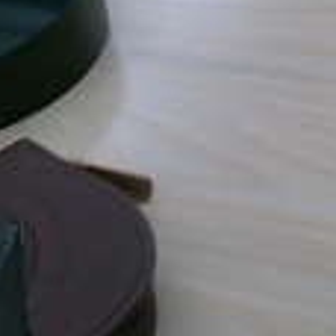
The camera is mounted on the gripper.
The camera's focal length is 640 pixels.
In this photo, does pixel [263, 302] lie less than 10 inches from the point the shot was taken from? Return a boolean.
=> true
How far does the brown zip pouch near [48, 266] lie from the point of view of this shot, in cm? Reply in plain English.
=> The depth of the brown zip pouch near [48, 266] is 16.4 centimeters.
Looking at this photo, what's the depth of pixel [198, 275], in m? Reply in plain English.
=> Looking through the camera, pixel [198, 275] is about 0.192 meters away.
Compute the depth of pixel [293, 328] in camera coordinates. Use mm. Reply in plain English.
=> The depth of pixel [293, 328] is 175 millimeters.
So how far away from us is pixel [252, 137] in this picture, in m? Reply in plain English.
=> Pixel [252, 137] appears at a camera distance of 0.237 meters.
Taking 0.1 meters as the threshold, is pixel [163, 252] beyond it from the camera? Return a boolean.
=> true
